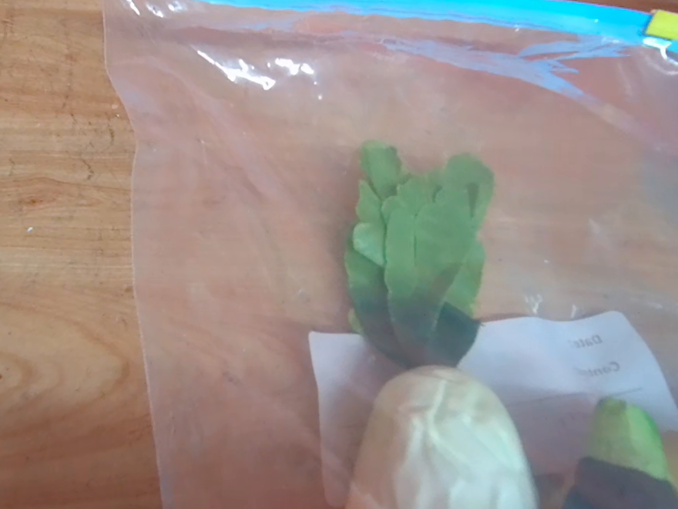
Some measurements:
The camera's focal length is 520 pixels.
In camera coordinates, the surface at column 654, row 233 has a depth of 28.3cm.
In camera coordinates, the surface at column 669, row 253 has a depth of 27.8cm.
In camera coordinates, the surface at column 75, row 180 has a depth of 20.3cm.
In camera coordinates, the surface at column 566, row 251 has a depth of 26.0cm.
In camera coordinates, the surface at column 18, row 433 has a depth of 14.7cm.
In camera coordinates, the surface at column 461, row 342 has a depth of 21.6cm.
